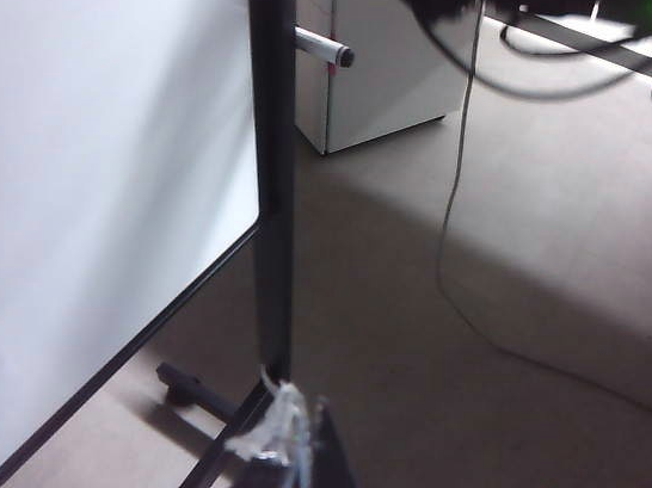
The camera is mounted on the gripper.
What forward distance along the approach axis separates the fingertips from the marker pen @ (321,47)? [centimetres] -> 37.0
Gripper pointing at the marker pen @ (321,47) with under 1.3cm of offset from its axis? -> Nope
